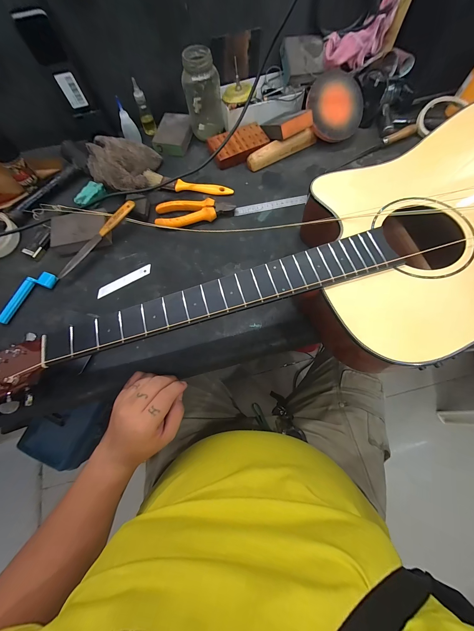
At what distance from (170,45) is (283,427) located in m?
0.785

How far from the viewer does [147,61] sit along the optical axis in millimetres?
452

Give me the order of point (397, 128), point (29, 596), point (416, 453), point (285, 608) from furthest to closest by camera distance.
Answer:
point (416, 453)
point (397, 128)
point (29, 596)
point (285, 608)

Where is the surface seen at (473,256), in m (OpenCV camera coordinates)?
(0.287, -0.072, 0.287)

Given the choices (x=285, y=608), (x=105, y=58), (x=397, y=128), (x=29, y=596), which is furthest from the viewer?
(x=397, y=128)

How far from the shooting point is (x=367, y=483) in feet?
1.379

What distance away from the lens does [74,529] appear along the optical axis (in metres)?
0.291

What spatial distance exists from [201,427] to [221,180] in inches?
20.58

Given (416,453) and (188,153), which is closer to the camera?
(188,153)

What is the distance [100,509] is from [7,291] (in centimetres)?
40.8

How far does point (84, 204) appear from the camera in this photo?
0.455 meters

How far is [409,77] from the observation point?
0.496 m

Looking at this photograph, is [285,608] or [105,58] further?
[105,58]

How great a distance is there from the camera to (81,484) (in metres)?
0.316

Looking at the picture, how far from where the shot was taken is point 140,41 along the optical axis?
428mm

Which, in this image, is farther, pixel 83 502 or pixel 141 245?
pixel 141 245

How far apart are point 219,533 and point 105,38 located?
2.423 feet

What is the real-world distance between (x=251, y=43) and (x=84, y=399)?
723 millimetres

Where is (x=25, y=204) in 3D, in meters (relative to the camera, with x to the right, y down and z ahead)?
(-0.404, -0.213, 0.451)

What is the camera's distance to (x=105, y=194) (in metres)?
0.476

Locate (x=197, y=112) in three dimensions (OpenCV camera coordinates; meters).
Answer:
(-0.080, -0.411, 0.478)

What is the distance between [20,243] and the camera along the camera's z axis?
456mm

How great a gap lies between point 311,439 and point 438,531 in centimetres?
91.3
